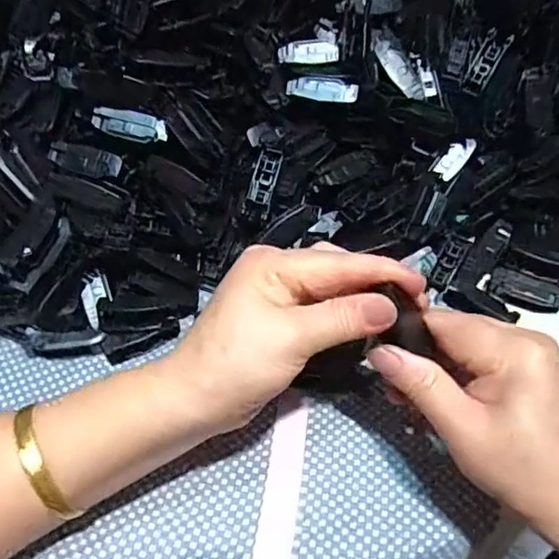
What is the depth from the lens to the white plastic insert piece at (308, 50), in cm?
38.7
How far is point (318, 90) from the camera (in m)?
0.376
